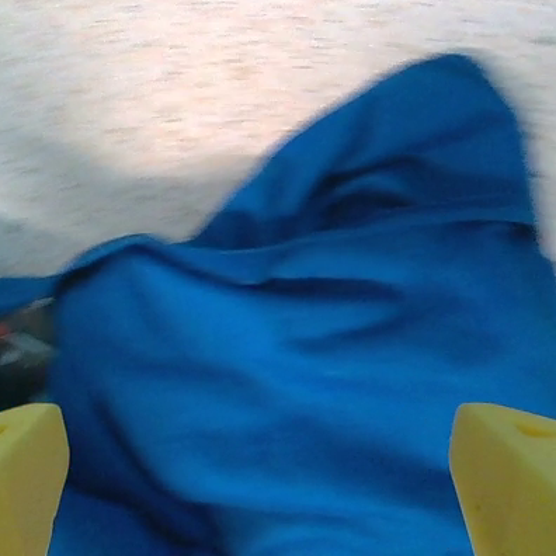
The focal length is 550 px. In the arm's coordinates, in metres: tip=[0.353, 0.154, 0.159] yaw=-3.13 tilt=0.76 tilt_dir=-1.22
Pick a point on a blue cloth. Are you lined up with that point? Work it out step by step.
Blue cloth: pixel (261, 376)
Going straight down, the gripper lands at: (345, 398)
Gap right in the image ≈ -0.028 m
Gap up in the image ≈ 0.007 m
Image right, in the arm's axes = (cos(yaw), sin(yaw)) = (cos(-3.13), sin(-3.13)) = (-1.000, -0.012)
Image up, in the arm's axes = (-sin(yaw), cos(yaw)) = (0.012, -1.000)
Move = gap right × image right + gap up × image up = -0.028 × (-1.000, -0.012) + 0.007 × (0.012, -1.000) = (0.028, -0.007) m
Goal = tip + move = (0.353, 0.154) + (0.028, -0.007) = (0.381, 0.147) m
Distance to move = √(0.028² + (-0.007)²) = 0.029 m
Lined up (within 0.02 m)? 0.029 ≥ 0.02, so no
